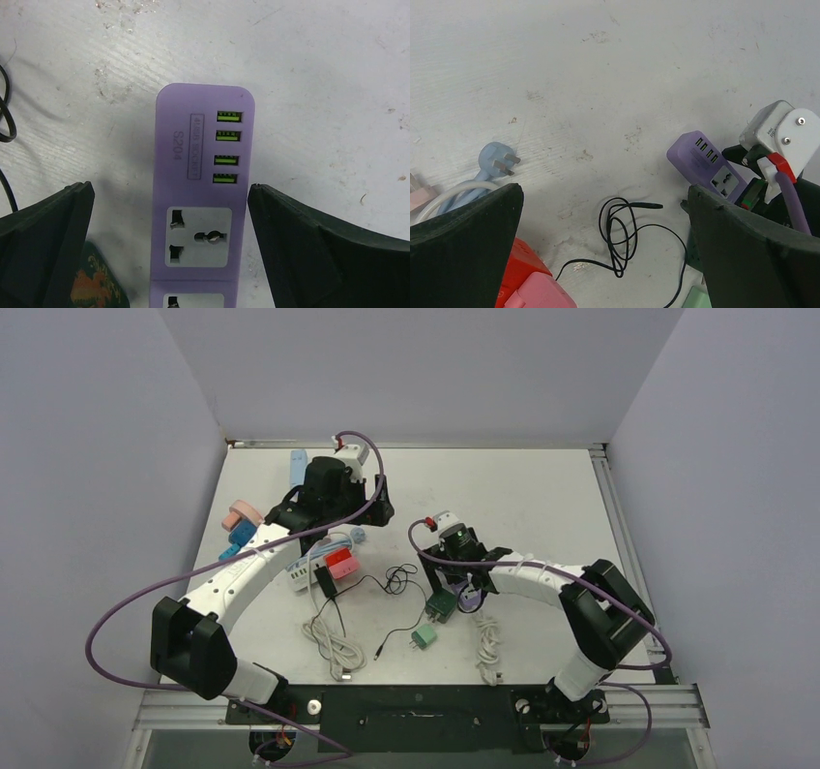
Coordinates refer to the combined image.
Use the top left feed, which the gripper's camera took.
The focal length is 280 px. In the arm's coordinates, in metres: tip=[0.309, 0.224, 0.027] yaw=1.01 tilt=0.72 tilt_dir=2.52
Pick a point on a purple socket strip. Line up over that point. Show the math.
Purple socket strip: pixel (197, 192)
Where the gripper would land: (169, 187)
Offset right in the picture ≈ 0.014 m
Offset up in the picture ≈ 0.000 m
Picture right, in the arm's axes = (cos(yaw), sin(yaw)) = (cos(1.01), sin(1.01)) = (0.532, 0.847)
Picture up, in the arm's axes = (-sin(yaw), cos(yaw)) = (-0.847, 0.532)
Move = offset right × picture right + offset up × picture up = 0.014 × (0.532, 0.847) + 0.000 × (-0.847, 0.532) = (0.007, 0.012) m
Goal = tip + move = (0.309, 0.224) + (0.007, 0.012) = (0.316, 0.236) m
Length of the move = √(0.007² + 0.012²) = 0.014 m
Lined up before the move (within 0.02 m)? 0.014 < 0.02, so yes
